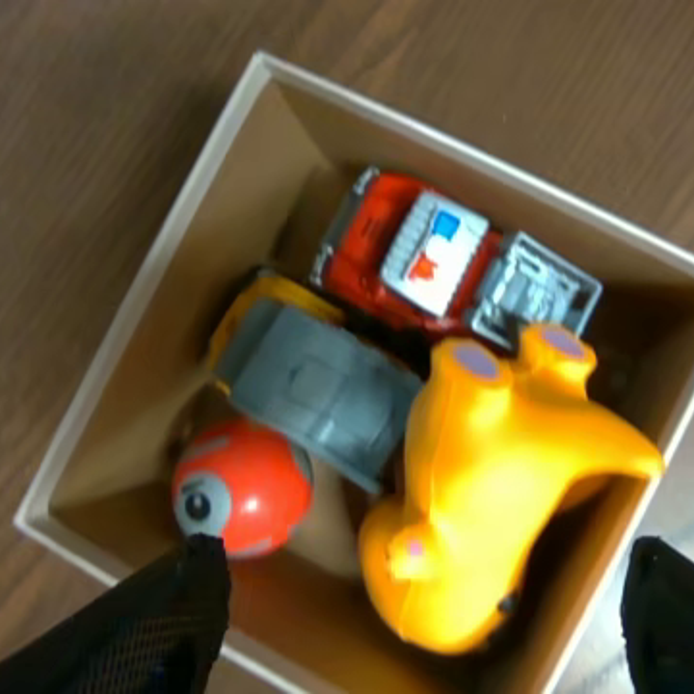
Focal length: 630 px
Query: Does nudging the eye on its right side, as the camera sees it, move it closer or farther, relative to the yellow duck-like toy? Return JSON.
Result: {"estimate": "farther"}
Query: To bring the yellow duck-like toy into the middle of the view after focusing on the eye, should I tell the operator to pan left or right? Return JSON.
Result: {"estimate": "right"}
